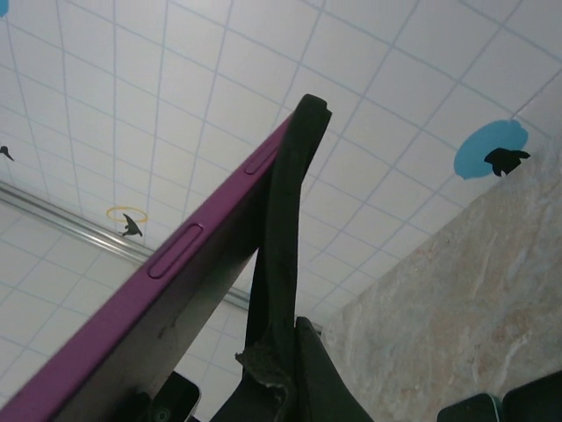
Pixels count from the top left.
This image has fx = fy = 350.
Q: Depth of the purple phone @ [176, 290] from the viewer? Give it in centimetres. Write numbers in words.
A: eight centimetres
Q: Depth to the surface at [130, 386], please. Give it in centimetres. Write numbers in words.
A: eight centimetres
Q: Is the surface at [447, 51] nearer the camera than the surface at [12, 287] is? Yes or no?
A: yes
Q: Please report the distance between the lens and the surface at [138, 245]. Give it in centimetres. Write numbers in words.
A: seventy-eight centimetres
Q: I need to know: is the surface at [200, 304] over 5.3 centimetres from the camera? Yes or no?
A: yes
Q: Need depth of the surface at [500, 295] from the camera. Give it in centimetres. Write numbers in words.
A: thirty-three centimetres
